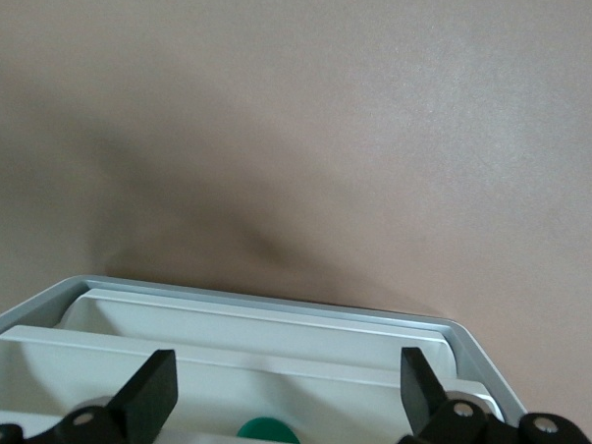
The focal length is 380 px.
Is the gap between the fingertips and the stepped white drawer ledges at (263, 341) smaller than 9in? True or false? True
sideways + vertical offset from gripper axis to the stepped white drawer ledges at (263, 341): 1.0in left and 1.3in down
